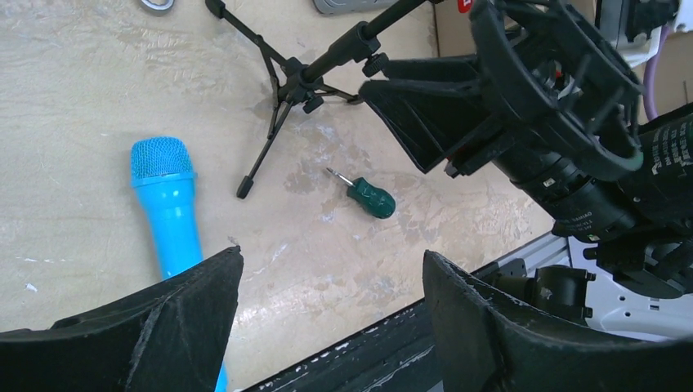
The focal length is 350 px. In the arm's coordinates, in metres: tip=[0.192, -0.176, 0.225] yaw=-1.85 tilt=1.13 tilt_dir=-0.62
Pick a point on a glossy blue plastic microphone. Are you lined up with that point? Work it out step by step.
Glossy blue plastic microphone: at (164, 175)
Where the gripper would land if lowered vertically: (204, 258)
Offset right in the image ≈ -0.046 m
Offset up in the image ≈ 0.061 m
Image right, in the arm's axes = (cos(yaw), sin(yaw)) = (cos(-1.85), sin(-1.85)) = (-0.276, -0.961)
Image up, in the arm's axes = (-sin(yaw), cos(yaw)) = (0.961, -0.276)
Move = offset right × image right + offset up × image up = -0.046 × (-0.276, -0.961) + 0.061 × (0.961, -0.276) = (0.071, 0.027) m
Target = tip + move = (0.192, -0.176) + (0.071, 0.027) = (0.263, -0.149) m
Distance to move = √(0.071² + 0.027²) = 0.076 m
Lined up (within 0.02 m)? 0.076 ≥ 0.02, so no
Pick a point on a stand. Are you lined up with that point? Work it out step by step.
Stand: at (304, 89)
Where the gripper would land if lowered vertically: (204, 258)
Offset right in the image ≈ 0.059 m
Offset up in the image ≈ 0.155 m
Image right, in the arm's axes = (cos(yaw), sin(yaw)) = (cos(-1.85), sin(-1.85)) = (-0.276, -0.961)
Image up, in the arm's axes = (-sin(yaw), cos(yaw)) = (0.961, -0.276)
Move = offset right × image right + offset up × image up = 0.059 × (-0.276, -0.961) + 0.155 × (0.961, -0.276) = (0.133, -0.099) m
Target = tip + move = (0.192, -0.176) + (0.133, -0.099) = (0.325, -0.275) m
Distance to move = √(0.133² + (-0.099)²) = 0.166 m
Lined up (within 0.02 m)? 0.166 ≥ 0.02, so no
